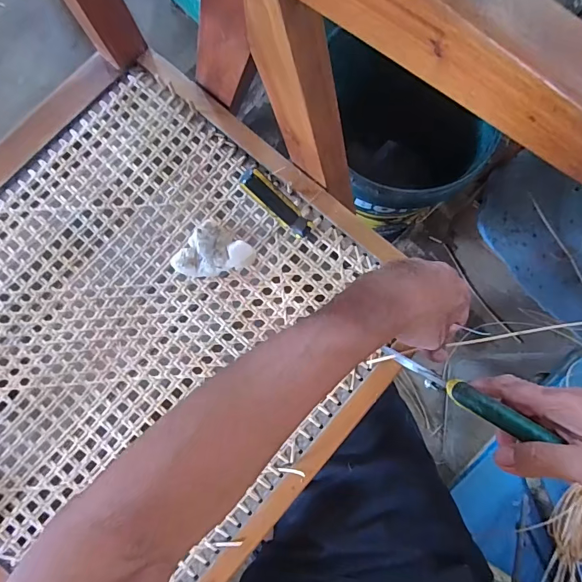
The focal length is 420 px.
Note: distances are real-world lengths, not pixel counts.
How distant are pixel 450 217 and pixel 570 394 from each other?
652 millimetres

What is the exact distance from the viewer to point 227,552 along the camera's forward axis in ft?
1.298

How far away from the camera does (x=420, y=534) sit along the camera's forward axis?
1.256 feet

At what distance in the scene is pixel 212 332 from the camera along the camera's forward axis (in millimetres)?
429

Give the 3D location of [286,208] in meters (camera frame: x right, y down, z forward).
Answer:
(-0.005, -0.081, 0.416)

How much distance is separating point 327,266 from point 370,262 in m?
0.046

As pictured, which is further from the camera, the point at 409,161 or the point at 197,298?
the point at 409,161

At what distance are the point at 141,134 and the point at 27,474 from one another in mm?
365

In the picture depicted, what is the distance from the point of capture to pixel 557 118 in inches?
7.72

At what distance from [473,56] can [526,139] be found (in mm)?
51

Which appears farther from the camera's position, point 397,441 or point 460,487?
point 460,487

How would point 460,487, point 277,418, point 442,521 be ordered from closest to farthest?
point 277,418
point 442,521
point 460,487

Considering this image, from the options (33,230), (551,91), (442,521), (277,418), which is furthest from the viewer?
(33,230)

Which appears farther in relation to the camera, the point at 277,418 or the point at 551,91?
the point at 277,418

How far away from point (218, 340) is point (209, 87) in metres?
0.272

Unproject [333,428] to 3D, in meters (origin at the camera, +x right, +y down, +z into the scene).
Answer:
(0.043, 0.138, 0.416)

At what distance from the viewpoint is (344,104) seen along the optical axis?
53.31 inches

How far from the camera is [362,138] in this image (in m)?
1.408

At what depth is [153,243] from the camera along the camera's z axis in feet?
1.456

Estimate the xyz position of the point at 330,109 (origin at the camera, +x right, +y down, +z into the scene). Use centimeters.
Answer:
(3.6, -16.3, 38.0)

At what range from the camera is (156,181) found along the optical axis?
1.488ft

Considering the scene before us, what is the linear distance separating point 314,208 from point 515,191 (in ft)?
1.673

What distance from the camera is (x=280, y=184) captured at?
1.508 ft
